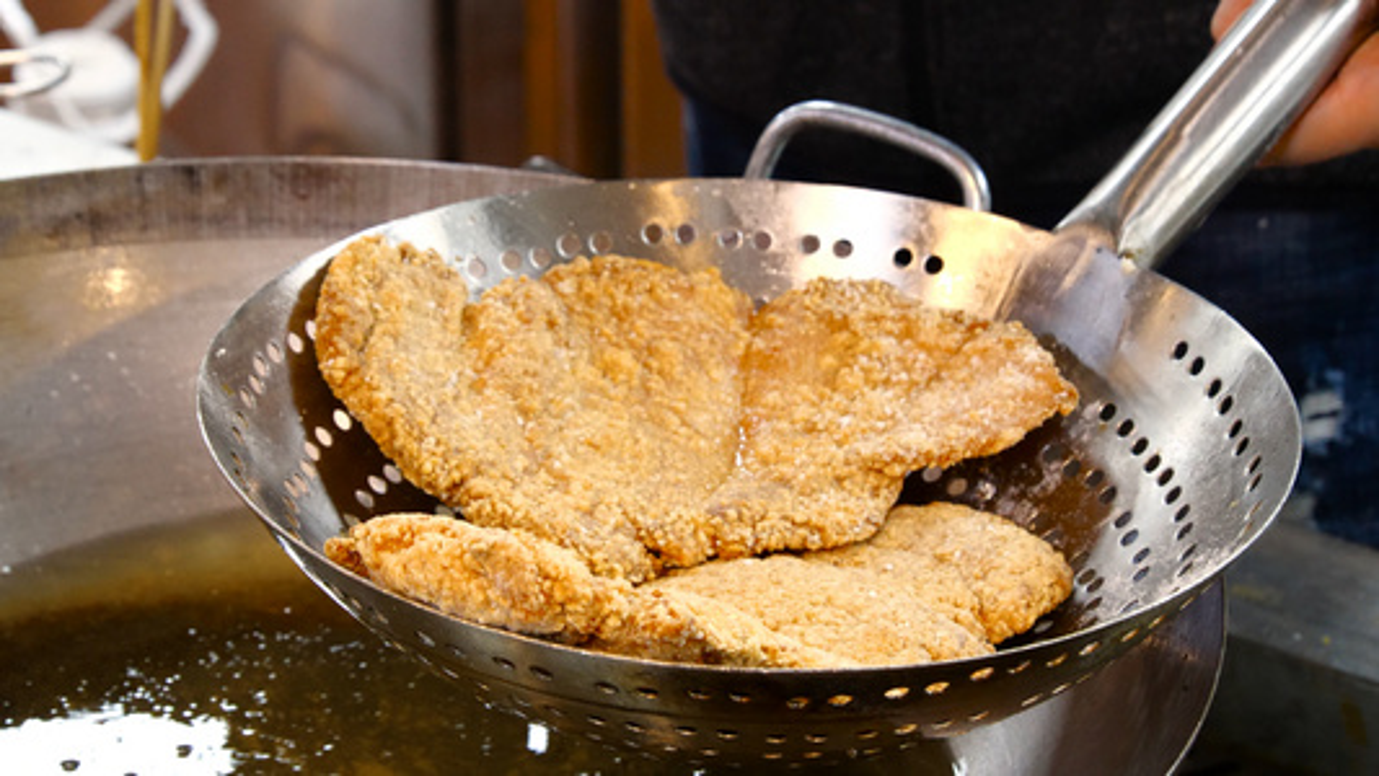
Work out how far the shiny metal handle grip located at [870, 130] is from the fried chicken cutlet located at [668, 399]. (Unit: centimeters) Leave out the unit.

11.4

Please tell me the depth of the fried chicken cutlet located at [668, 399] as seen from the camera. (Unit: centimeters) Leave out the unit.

59.0

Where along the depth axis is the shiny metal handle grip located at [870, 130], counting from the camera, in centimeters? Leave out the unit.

63.4

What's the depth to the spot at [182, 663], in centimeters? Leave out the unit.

57.4

